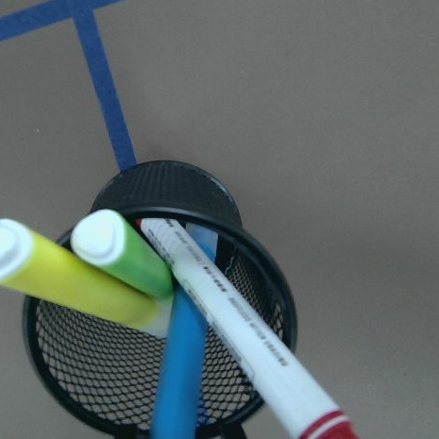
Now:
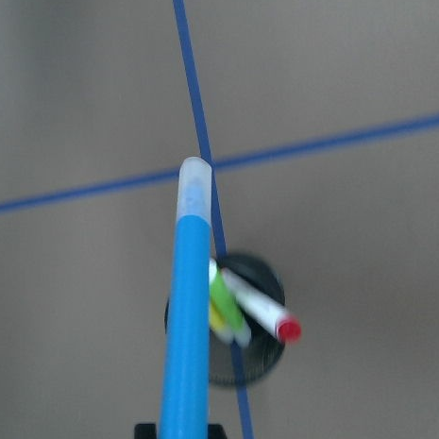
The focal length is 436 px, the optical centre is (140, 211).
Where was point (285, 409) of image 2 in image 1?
hidden
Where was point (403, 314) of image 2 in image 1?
[436, 227]
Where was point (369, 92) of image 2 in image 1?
out of view
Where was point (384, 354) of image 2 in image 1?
[404, 292]
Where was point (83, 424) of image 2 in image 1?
out of view
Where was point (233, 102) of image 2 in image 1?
out of view
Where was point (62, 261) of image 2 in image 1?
out of view
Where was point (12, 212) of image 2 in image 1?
out of view
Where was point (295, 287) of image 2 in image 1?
[262, 209]
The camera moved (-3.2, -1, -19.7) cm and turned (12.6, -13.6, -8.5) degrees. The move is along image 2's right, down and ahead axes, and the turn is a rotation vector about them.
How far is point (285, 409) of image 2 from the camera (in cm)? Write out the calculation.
Same point in image 1: hidden, so can't triangulate
Depth by eye ≈ 40.3 cm
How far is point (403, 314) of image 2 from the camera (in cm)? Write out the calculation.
Same point in image 1: (436, 227)
Lens distortion: small
With the camera's turn undone = (436, 227) rotated by (-12.6, 13.6, 8.5) degrees = (627, 408)
Parallax in x = 627 - 403 = 224 px
Pixels from centre = 627 - 140 = 487 px
Depth = (focal length · move right - pixels from centre · move ahead) / parallax = (436 · (-3.2) - 487 · (-19.7)) / 224 = (-1395.2 - (-9593.9)) / 224 = 8198.7 / 224 = 36.6 cm
